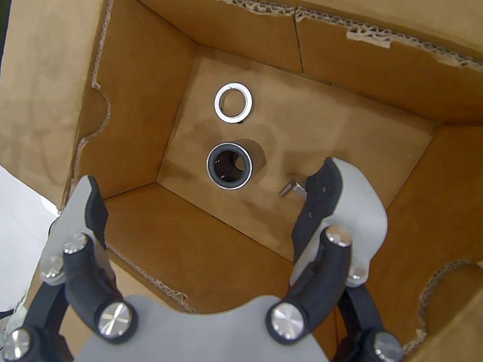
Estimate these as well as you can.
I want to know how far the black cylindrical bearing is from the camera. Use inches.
10.8 in.

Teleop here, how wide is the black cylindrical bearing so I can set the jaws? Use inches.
1.9 in.

